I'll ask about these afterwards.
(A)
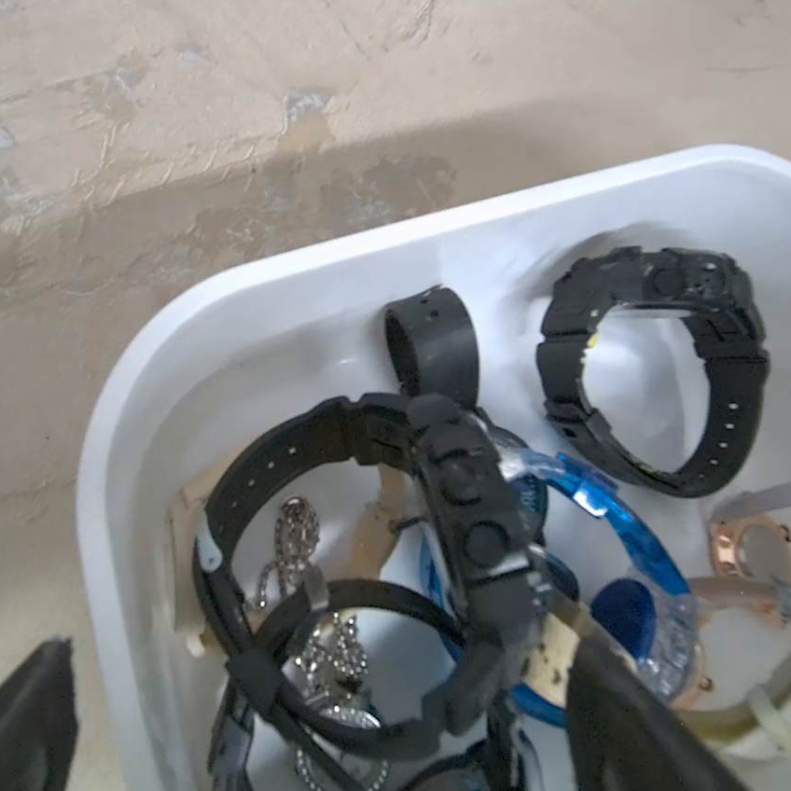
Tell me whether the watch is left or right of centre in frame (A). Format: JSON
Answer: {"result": "right"}
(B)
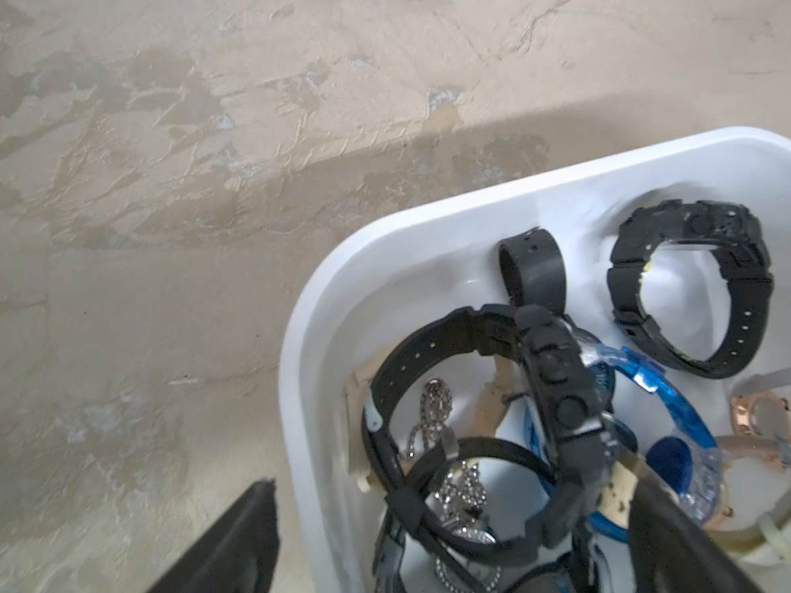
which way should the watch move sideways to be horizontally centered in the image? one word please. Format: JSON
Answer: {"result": "left"}
